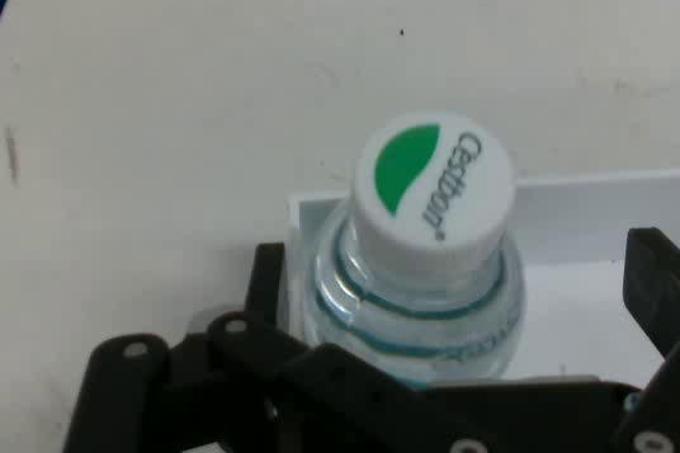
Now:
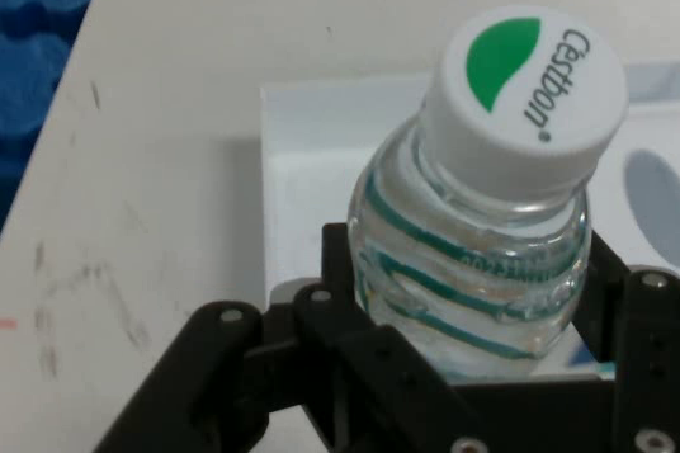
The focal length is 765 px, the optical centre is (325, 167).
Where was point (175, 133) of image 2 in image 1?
[142, 232]
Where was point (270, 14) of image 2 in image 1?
[304, 7]
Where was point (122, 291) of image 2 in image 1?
out of view
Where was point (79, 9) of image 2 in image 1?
out of view
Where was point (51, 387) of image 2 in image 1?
out of view
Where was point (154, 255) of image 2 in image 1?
out of view
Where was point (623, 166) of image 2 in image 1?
out of view
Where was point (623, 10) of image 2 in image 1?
out of view
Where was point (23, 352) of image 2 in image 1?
out of view
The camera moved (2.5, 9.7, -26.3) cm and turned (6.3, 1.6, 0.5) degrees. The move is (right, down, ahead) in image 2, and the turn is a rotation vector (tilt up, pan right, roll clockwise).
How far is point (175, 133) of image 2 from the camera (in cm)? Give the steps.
Match in image 1: (142, 232)
Lens distortion: small
Without the rotation = (142, 232) rotated by (-6.3, -1.6, -0.5) degrees = (117, 320)
Disparity in y = 320 - 133 = 187 px
Pixels from centre = 320 - 167 = 153 px
Depth = (focal length * move down - pixels from centre * move ahead) / disparity = (765 * 9.7 - 153 * (-26.3)) / 187 = (7420.5 - (-4023.9)) / 187 = 11444.4 / 187 = 61.2 cm
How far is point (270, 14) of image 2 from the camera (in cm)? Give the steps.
Match in image 1: (304, 7)
Lens distortion: small
Without the rotation = (304, 7) rotated by (-6.3, -1.6, -0.5) degrees = (282, 93)
Disparity in y = 93 - 14 = 79 px
Pixels from centre = 93 - 167 = -74 px
Depth = (focal length * move down - pixels from centre * move ahead) / disparity = (765 * 9.7 - (-74) * (-26.3)) / 79 = (7420.5 - 1946.2) / 79 = 5474.3 / 79 = 69.3 cm
